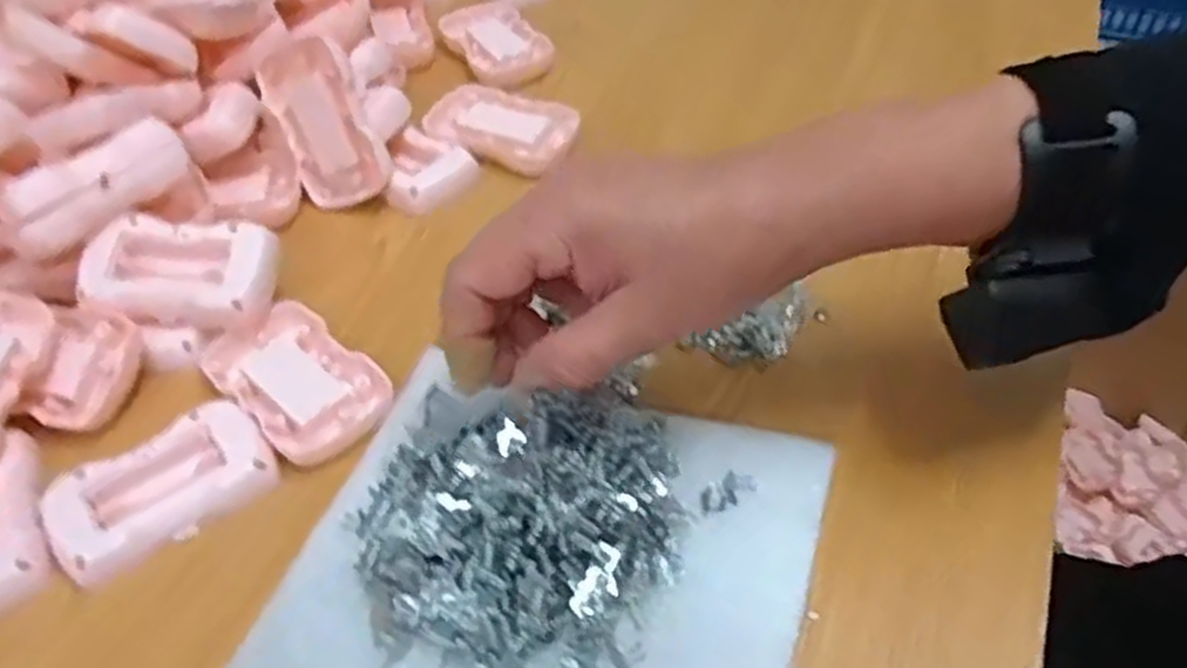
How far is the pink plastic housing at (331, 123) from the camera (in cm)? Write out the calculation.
Opposite edges: (287, 43), (361, 203)
Real size ≈ 9.8 cm
Apparent size = √((361 − 287)² + (203 − 43)²) = 176 px
Focal length ≈ 900 px
Depth = focal length × real size / apparent size = 900 × 9.8 / 176 = 50.1 cm
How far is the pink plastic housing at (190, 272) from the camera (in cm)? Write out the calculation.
Opposite edges: (79, 264), (277, 280)
Real size ≈ 9.4 cm
Apparent size = √((277 − 79)² + (280 − 264)²) = 199 px
Depth = focal length × real size / apparent size = 900 × 9.4 / 199 = 42.5 cm
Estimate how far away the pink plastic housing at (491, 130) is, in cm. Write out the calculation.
Opposite edges: (442, 97), (567, 150)
Real size ≈ 8.2 cm
Apparent size = √((567 − 442)² + (150 − 97)²) = 136 px
Depth = focal length × real size / apparent size = 900 × 8.2 / 136 = 54.3 cm
